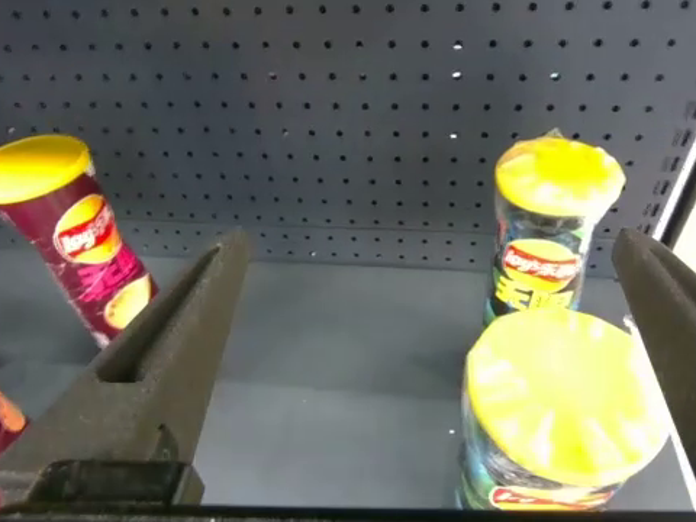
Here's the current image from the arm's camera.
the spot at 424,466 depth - 0.345 m
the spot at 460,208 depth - 0.447 m
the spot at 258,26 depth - 0.372 m
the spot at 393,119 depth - 0.398 m
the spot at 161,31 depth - 0.390 m
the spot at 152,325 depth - 0.090 m
